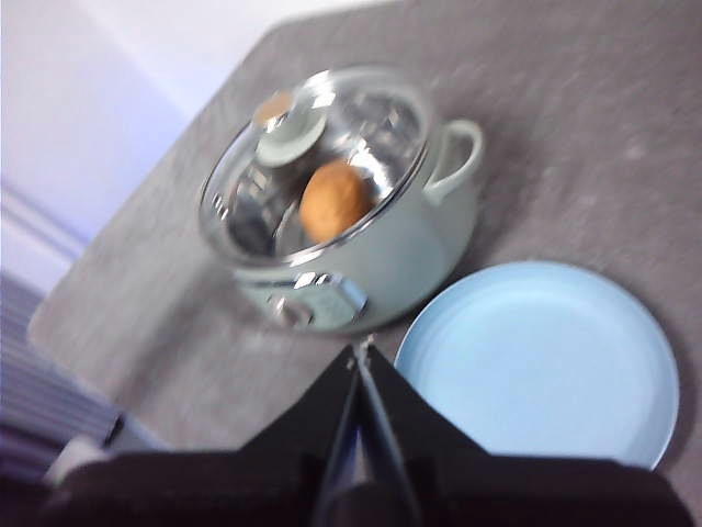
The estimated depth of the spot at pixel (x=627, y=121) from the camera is 48 cm.
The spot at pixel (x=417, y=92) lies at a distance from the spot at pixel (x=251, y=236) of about 20 cm.
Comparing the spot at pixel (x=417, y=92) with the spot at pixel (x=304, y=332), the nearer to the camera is the spot at pixel (x=417, y=92).
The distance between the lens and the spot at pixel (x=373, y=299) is 41 cm.
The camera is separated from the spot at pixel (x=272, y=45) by 98 cm.
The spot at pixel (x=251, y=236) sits 48 cm from the camera.
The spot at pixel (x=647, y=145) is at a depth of 46 cm.
